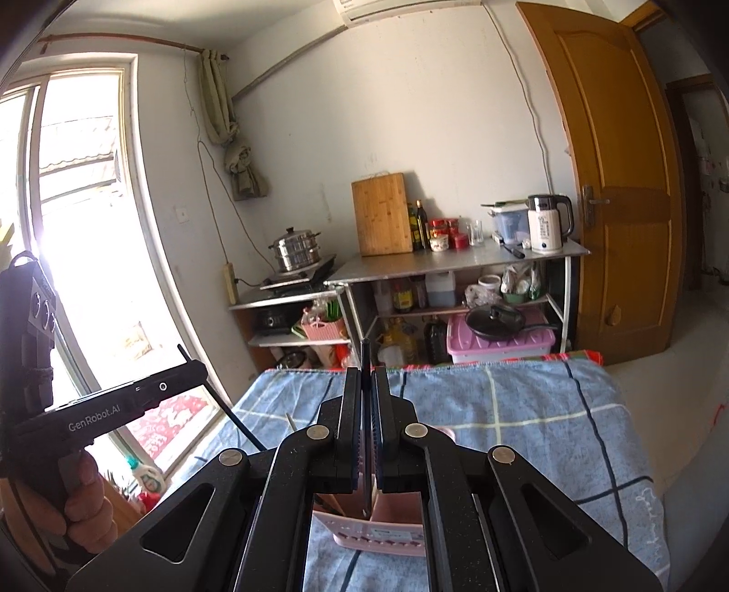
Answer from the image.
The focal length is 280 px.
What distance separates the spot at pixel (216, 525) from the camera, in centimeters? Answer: The camera is 4.0 centimeters from the spot at pixel (216, 525).
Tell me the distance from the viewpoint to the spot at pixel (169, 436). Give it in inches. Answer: Roughly 55.8 inches from the viewpoint.
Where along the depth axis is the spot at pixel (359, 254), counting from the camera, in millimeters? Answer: I'd estimate 1668 millimeters.
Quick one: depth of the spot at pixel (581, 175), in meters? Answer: 0.833 meters from the camera.
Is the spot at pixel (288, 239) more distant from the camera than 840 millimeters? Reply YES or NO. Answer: YES.
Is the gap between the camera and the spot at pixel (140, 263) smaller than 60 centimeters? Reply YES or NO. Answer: NO.
